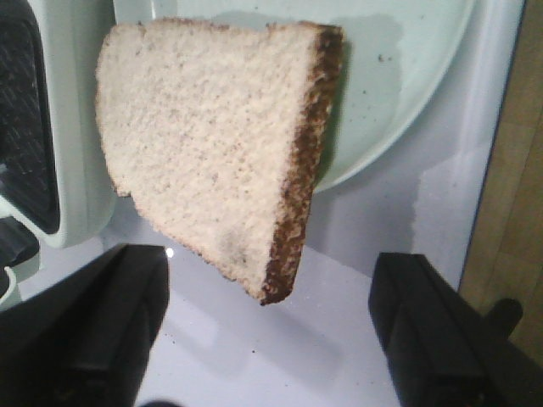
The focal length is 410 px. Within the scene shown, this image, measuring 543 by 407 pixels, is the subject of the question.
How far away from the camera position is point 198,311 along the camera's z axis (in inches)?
10.83

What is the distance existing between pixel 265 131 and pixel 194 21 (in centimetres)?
6.1

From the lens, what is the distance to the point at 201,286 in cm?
26.7

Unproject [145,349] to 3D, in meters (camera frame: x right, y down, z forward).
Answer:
(-0.028, 0.037, 0.093)

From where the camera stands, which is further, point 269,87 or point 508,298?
point 508,298

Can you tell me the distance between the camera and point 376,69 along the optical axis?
6.11 inches

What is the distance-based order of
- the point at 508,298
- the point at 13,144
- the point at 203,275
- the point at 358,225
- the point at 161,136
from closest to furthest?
the point at 358,225 → the point at 161,136 → the point at 203,275 → the point at 13,144 → the point at 508,298

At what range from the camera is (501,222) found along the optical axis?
2.798 ft

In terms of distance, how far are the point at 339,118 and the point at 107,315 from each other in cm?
11.8

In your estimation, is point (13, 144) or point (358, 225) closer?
point (358, 225)

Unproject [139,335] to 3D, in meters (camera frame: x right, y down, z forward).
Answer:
(-0.028, 0.032, 0.088)

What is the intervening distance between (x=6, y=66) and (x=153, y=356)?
9.12 inches

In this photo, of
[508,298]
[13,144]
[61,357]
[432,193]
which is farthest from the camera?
[508,298]

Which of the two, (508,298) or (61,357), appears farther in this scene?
(508,298)

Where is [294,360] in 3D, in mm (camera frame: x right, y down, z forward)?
(12, 94, 223)

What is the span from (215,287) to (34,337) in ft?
0.637

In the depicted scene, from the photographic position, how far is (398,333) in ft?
0.299

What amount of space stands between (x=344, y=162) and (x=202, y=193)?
0.212 ft

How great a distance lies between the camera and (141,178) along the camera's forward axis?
215 mm

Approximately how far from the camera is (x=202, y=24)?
176 millimetres

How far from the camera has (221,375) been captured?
0.893 feet

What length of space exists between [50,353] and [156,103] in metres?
0.147

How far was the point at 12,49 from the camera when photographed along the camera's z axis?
0.251 m
